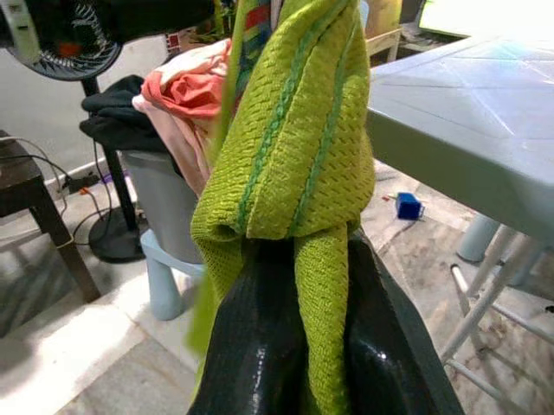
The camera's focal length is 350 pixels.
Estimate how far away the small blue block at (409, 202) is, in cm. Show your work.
Real span ≈ 9.9 cm
Edge pixels: (409, 193), (409, 219)
Span in the image = 219 - 193 = 26 px
Depth = focal length * real span / span in the image = 350 * 9.9 / 26 = 133.3 cm
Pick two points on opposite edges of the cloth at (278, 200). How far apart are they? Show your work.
Real span ≈ 3.1 cm
Edge pixels: (204, 192), (362, 209)
Span in the image = sqrt((362 - 204)^2 + (209 - 192)^2) = 159 px
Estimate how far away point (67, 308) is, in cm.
102.1
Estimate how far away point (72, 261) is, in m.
0.941
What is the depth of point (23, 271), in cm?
112.4
